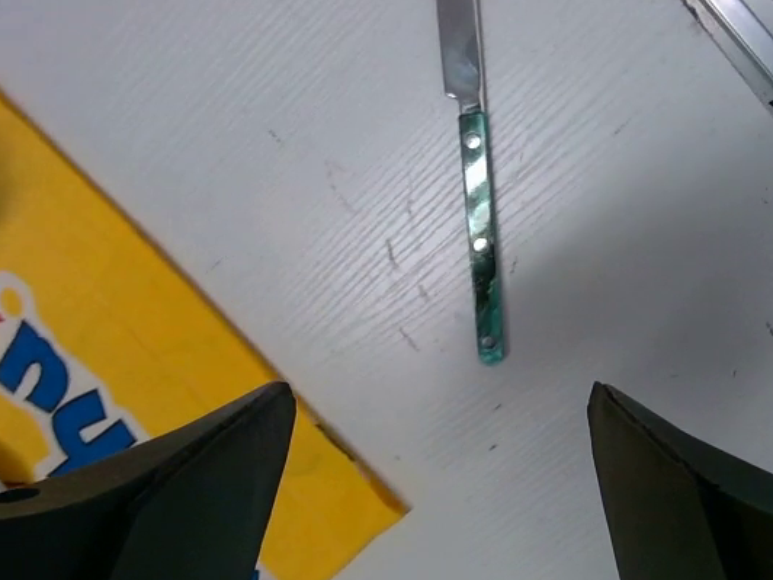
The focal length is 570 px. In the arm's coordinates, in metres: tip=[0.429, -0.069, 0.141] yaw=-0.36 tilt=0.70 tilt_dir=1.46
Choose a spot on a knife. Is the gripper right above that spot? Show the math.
Knife: at (458, 2)
Going straight down, the gripper lands at: (506, 313)
Error right in the picture ≈ -0.025 m
Error up in the picture ≈ 0.136 m
Picture right, in the arm's axes = (cos(yaw), sin(yaw)) = (cos(-0.36), sin(-0.36)) = (0.936, -0.352)
Picture up, in the arm's axes = (-sin(yaw), cos(yaw)) = (0.352, 0.936)
Move = error right × picture right + error up × picture up = -0.025 × (0.936, -0.352) + 0.136 × (0.352, 0.936) = (0.024, 0.136) m
New position = tip + move = (0.429, -0.069) + (0.024, 0.136) = (0.453, 0.067) m
Length of the move = √(0.024² + 0.136²) = 0.138 m
Lined up (within 0.02 m)? 0.138 ≥ 0.02, so no
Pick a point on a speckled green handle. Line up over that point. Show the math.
Speckled green handle: at (474, 130)
Going straight down, the gripper lands at: (506, 313)
Error right in the picture ≈ -0.016 m
Error up in the picture ≈ 0.083 m
Picture right, in the arm's axes = (cos(yaw), sin(yaw)) = (cos(-0.36), sin(-0.36)) = (0.936, -0.352)
Picture up, in the arm's axes = (-sin(yaw), cos(yaw)) = (0.352, 0.936)
Move = error right × picture right + error up × picture up = -0.016 × (0.936, -0.352) + 0.083 × (0.352, 0.936) = (0.014, 0.083) m
New position = tip + move = (0.429, -0.069) + (0.014, 0.083) = (0.443, 0.014) m
Length of the move = √(0.014² + 0.083²) = 0.084 m
Lined up before moving (within 0.02 m)? 0.084 ≥ 0.02, so no
